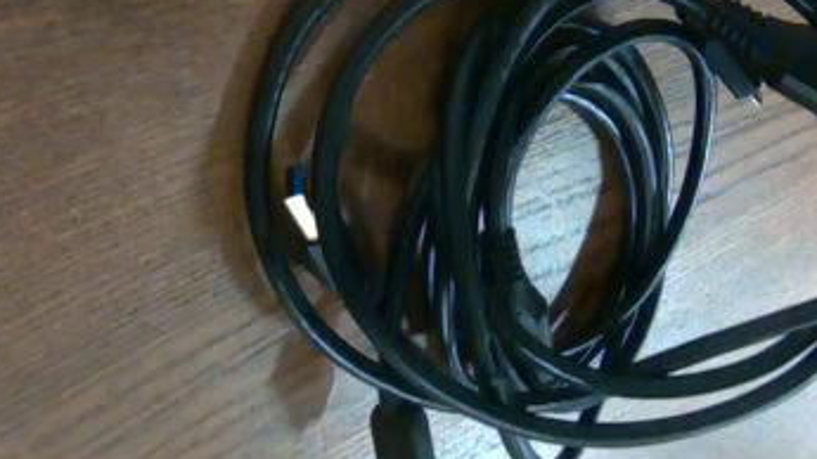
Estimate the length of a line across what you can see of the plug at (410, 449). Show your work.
Physical span ≈ 1.5 cm
Edges: (375, 456), (431, 445)
Span in the image = √((431 − 375)² + (456 − 445)²) = 57 px
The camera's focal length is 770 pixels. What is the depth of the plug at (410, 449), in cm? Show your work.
Distance from the camera = focal length × physical span ÷ span in the image = 770 × 1.5 ÷ 57 = 20.3 cm
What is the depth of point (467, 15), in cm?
18.8
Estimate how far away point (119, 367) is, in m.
0.165
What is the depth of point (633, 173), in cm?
23.3
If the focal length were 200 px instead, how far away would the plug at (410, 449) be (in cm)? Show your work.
Distance from the camera = focal length × physical span ÷ span in the image = 200 × 1.5 ÷ 57 = 5.3 cm
